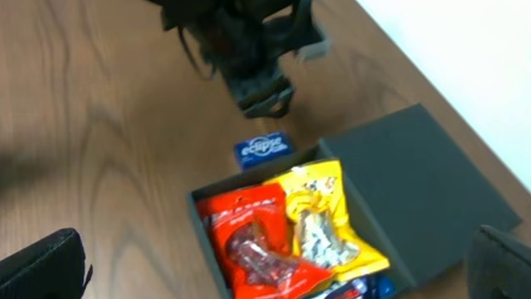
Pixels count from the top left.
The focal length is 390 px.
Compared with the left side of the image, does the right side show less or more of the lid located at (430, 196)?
more
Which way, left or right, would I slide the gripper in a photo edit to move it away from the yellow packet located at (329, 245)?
left
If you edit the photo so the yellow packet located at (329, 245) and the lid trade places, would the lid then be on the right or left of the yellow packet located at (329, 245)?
left
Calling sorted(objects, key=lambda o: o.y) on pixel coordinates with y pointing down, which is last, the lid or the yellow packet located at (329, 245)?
the yellow packet
